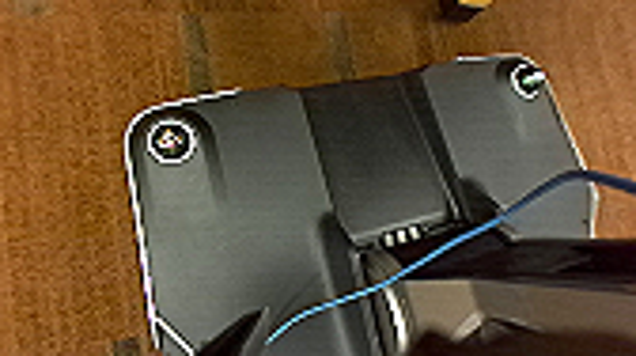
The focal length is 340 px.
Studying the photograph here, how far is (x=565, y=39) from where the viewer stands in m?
0.99

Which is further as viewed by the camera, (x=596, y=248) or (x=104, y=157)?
(x=104, y=157)

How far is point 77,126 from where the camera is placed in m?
0.65

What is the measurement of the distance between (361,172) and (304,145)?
0.310 ft

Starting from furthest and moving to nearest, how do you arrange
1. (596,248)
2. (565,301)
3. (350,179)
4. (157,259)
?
1. (350,179)
2. (157,259)
3. (596,248)
4. (565,301)

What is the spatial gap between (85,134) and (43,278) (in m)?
0.27

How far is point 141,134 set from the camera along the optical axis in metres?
0.41

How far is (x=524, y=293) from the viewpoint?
215mm

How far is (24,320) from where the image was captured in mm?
597

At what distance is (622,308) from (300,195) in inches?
12.58

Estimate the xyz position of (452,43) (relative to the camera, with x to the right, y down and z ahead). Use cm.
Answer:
(34.8, -34.8, 88.7)

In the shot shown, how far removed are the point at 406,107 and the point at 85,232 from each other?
24.18 inches

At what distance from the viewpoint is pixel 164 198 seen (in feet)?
1.33

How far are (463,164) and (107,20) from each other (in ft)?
2.38

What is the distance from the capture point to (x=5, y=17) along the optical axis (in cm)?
65.0

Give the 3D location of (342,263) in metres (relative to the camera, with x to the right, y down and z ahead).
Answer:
(0.030, 0.101, 0.409)

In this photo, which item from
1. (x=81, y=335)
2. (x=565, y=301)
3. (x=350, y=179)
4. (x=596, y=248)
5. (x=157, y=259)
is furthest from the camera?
(x=81, y=335)

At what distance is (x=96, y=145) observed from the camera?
25.82 inches

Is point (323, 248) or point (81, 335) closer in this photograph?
point (323, 248)

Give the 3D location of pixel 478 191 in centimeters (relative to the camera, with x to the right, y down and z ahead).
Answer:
(22.9, 1.9, 48.8)

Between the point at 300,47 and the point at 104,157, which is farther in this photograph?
the point at 300,47

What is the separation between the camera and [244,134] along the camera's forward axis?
0.44m

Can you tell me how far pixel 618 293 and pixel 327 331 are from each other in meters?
0.29
